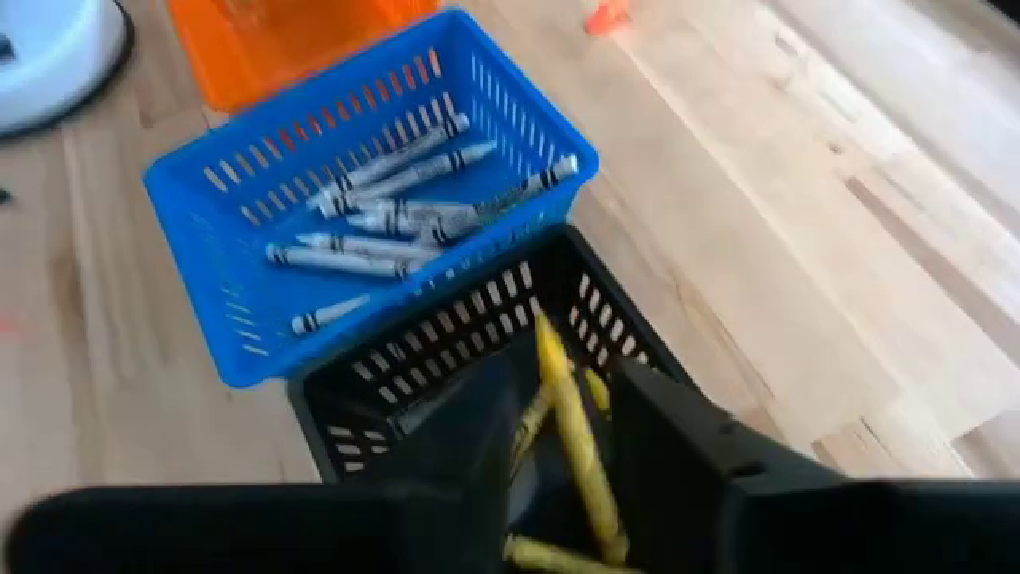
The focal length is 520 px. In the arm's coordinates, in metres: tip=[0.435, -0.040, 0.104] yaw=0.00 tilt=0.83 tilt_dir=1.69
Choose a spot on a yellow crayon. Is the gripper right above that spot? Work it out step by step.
Yellow crayon: at (571, 420)
Where the gripper would land: (577, 444)
Error right in the picture ~ -0.002 m
Error up in the picture ~ 0.009 m
Picture right, in the arm's axes = (cos(yaw), sin(yaw)) = (cos(0.00), sin(0.00)) = (1.000, 0.000)
Picture up, in the arm's axes = (-sin(yaw), cos(yaw)) = (0.000, 1.000)
Move = error right * picture right + error up * picture up = -0.002 * (1.000, 0.000) + 0.009 * (0.000, 1.000) = (-0.002, 0.009) m
New position = tip + move = (0.435, -0.040) + (-0.002, 0.009) = (0.433, -0.031) m
Distance to move = sqrt((-0.002)**2 + 0.009**2) = 0.009 m
Lined up (within 0.02 m)? 0.009 < 0.02, so yes
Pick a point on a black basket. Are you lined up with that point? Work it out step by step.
Black basket: at (359, 389)
Where the gripper would land: (577, 444)
Error right in the picture ~ -0.079 m
Error up in the picture ~ 0.019 m
Picture right, in the arm's axes = (cos(yaw), sin(yaw)) = (cos(0.00), sin(0.00)) = (1.000, 0.000)
Picture up, in the arm's axes = (-sin(yaw), cos(yaw)) = (0.000, 1.000)
Move = error right * picture right + error up * picture up = -0.079 * (1.000, 0.000) + 0.019 * (0.000, 1.000) = (-0.079, 0.019) m
New position = tip + move = (0.435, -0.040) + (-0.079, 0.019) = (0.356, -0.021) m
Distance to move = sqrt((-0.079)**2 + 0.019**2) = 0.081 m
Lined up (within 0.02 m)? 0.081 >= 0.02, so no
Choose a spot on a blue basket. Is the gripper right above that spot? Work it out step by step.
Blue basket: at (231, 184)
Where the gripper would land: (577, 444)
Error right in the picture ~ -0.149 m
Error up in the picture ~ 0.112 m
Picture right, in the arm's axes = (cos(yaw), sin(yaw)) = (cos(0.00), sin(0.00)) = (1.000, 0.000)
Picture up, in the arm's axes = (-sin(yaw), cos(yaw)) = (0.000, 1.000)
Move = error right * picture right + error up * picture up = -0.149 * (1.000, 0.000) + 0.112 * (0.000, 1.000) = (-0.149, 0.112) m
New position = tip + move = (0.435, -0.040) + (-0.149, 0.112) = (0.286, 0.072) m
Distance to move = sqrt((-0.149)**2 + 0.112**2) = 0.186 m
Lined up (within 0.02 m)? 0.186 >= 0.02, so no
